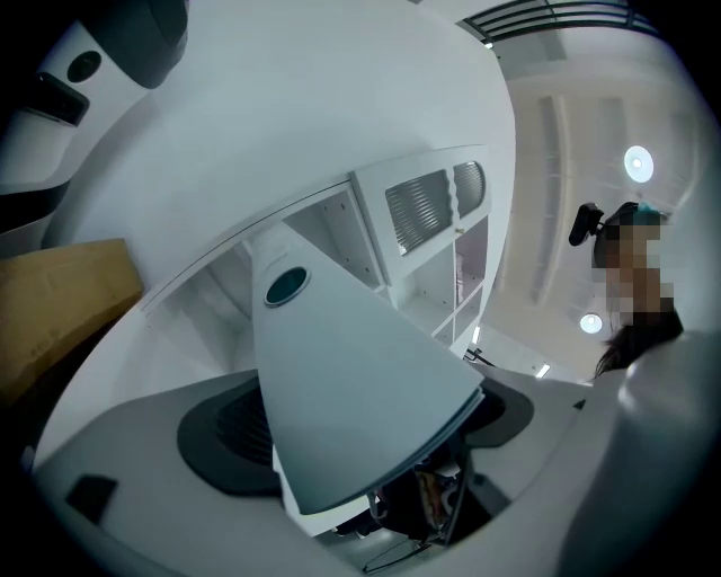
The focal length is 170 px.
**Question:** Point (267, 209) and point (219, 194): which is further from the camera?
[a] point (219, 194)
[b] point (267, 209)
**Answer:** [a] point (219, 194)

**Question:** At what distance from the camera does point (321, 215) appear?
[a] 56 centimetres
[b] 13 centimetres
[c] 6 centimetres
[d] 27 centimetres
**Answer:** [a] 56 centimetres

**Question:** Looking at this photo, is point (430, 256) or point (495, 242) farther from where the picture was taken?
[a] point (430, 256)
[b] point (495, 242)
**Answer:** [b] point (495, 242)

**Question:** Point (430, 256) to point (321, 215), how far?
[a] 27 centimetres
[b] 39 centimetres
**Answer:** [b] 39 centimetres

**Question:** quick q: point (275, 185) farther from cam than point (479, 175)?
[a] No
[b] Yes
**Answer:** [a] No

